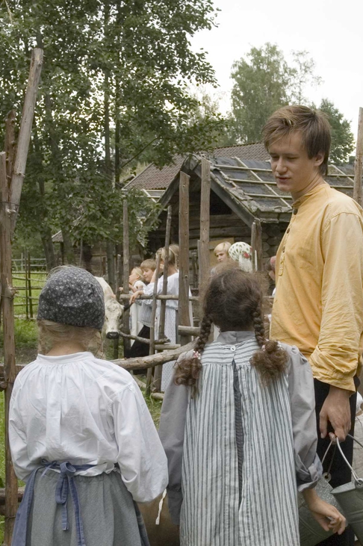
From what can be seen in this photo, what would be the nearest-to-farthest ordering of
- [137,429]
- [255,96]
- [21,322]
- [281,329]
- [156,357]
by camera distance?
[137,429] → [281,329] → [156,357] → [21,322] → [255,96]

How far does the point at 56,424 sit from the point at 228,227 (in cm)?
1404

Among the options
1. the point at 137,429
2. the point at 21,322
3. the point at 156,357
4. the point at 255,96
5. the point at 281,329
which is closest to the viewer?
the point at 137,429

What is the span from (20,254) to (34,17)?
22794 millimetres

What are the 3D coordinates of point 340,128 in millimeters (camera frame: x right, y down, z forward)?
(9401, -8552, 51262)

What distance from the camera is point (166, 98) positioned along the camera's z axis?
664 inches

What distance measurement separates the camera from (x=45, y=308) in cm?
268

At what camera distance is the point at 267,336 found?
288cm

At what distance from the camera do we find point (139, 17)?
54.8 ft

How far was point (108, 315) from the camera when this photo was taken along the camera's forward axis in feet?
39.9

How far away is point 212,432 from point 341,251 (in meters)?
0.80

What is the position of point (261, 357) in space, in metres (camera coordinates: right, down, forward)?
(0.26, 0.27, 2.71)

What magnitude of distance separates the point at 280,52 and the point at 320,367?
5382 centimetres

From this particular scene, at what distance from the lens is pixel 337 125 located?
2005 inches

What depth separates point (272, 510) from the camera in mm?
2690

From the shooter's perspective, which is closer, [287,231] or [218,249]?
[287,231]

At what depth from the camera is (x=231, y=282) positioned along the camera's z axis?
110 inches

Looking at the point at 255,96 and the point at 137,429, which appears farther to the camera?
the point at 255,96

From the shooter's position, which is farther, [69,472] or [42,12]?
[42,12]

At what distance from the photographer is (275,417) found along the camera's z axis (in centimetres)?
274

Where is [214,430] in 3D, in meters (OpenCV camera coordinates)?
(0.11, 0.51, 2.75)

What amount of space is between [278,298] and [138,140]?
13975 millimetres

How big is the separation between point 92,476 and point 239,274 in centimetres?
80
